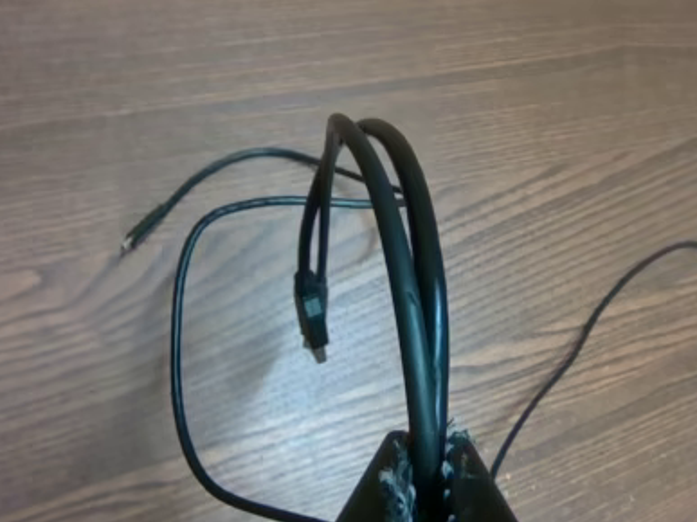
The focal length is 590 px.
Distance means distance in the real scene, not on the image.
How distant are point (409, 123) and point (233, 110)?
0.125m

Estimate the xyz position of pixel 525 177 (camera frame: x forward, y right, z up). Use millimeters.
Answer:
(445, 139, 66)

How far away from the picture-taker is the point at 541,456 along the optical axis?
38.4cm

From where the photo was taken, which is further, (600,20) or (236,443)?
(600,20)

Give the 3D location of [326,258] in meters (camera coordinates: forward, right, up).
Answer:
(0.392, -0.013, 0.002)

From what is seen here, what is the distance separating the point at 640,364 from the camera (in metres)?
0.420

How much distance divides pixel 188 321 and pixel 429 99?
0.238 m

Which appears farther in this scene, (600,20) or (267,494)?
(600,20)

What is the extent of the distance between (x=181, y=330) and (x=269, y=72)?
189mm

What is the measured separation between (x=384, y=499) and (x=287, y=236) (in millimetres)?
328

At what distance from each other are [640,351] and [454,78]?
0.259 m

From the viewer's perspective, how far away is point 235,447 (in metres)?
0.350

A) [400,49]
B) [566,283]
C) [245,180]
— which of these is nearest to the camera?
[245,180]

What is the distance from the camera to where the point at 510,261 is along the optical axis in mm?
421

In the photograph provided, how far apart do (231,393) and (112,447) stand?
2.60 inches

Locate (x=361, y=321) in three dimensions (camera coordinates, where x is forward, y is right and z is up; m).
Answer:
(0.385, 0.009, -0.039)

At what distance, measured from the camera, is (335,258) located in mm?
394

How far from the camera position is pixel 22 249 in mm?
359

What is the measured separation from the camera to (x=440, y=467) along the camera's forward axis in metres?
0.084

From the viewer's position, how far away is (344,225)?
40.2cm

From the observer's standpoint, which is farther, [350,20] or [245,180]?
[350,20]

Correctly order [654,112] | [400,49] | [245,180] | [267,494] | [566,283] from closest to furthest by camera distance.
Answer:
[267,494] → [245,180] → [566,283] → [400,49] → [654,112]

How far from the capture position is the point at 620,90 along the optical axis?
0.493 metres
